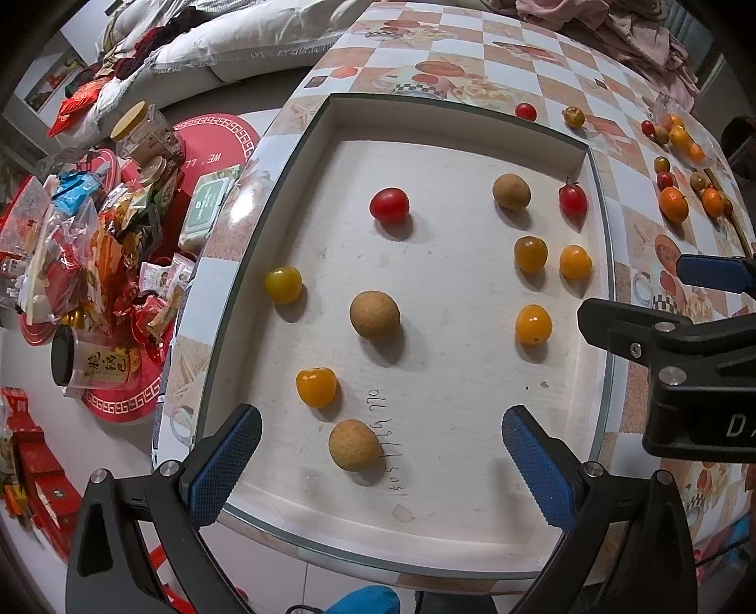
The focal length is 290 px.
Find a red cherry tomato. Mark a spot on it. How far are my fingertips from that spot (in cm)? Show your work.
Where the fingertips would meet: at (380, 398), depth ≈ 13.1 cm
Red cherry tomato: at (390, 205), depth ≈ 16.1 cm
Ahead = object depth - fingertip depth = 16.1 - 13.1 = 3.0 cm
Right of the fingertips ≈ 0.6 cm
Down from the fingertips ≈ -10.3 cm
Distance = √(ahead² + right² + down²) = √(3.0² + 0.6² + (-10.3)²) = 10.7 cm
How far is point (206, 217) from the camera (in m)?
0.357
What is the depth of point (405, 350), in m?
0.159
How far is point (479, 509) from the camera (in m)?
0.136
